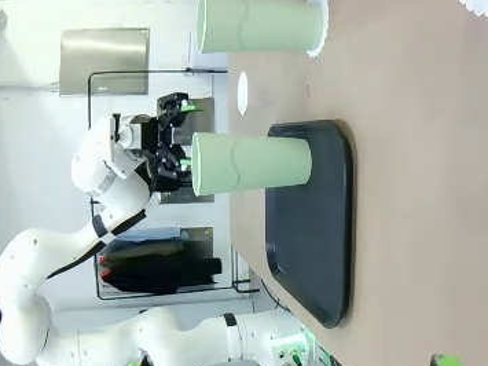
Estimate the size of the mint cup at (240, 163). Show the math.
Physical span ~ 16.4 cm
Edge pixels: (191, 163), (311, 163)
Span in the image = 311 - 191 = 120 px
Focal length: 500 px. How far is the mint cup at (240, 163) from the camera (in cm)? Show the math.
Distance = focal length * physical span / span in the image = 500 * 16.4 / 120 = 68.3 cm
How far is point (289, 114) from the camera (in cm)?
77.5
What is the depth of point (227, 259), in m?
4.600
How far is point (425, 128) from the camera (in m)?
0.420
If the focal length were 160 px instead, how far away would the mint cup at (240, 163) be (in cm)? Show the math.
Distance = focal length * physical span / span in the image = 160 * 16.4 / 120 = 21.9 cm
